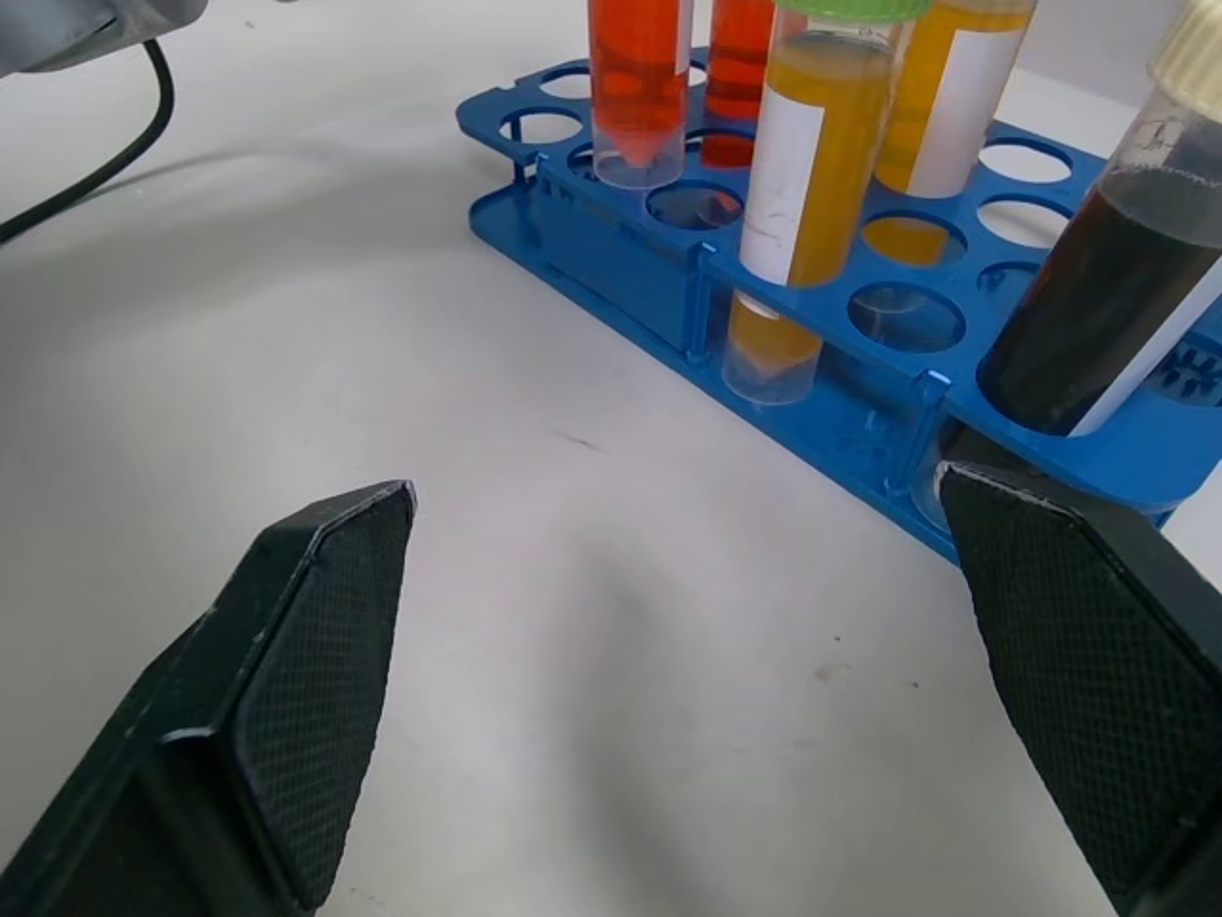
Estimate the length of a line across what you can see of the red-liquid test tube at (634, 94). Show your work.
True span ~ 2.6 cm
Edge pixels: (592, 94), (686, 94)
Apparent span = 686 - 592 = 94 px
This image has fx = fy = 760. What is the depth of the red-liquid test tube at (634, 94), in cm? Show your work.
Depth = focal length * true span / apparent span = 760 * 2.6 / 94 = 21.0 cm
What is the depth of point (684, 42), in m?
0.20
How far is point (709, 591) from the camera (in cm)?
18.1
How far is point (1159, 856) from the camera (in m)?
0.06
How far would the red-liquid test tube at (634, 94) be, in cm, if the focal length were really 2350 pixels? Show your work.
Depth = focal length * true span / apparent span = 2350 * 2.6 / 94 = 65.0 cm
